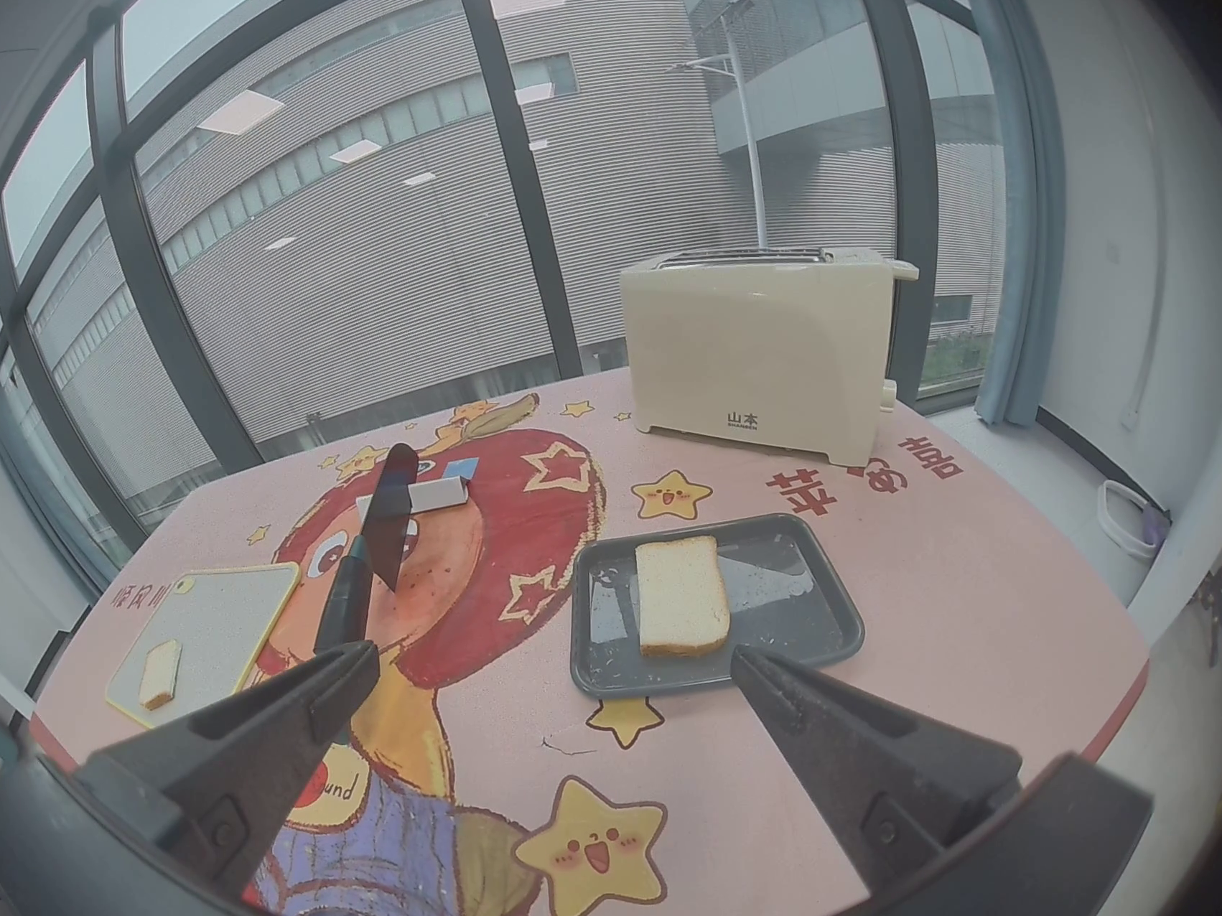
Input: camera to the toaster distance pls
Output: 0.261 m
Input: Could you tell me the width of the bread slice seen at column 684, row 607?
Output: 0.050 m
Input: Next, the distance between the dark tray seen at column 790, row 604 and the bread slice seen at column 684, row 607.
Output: 0.065 m
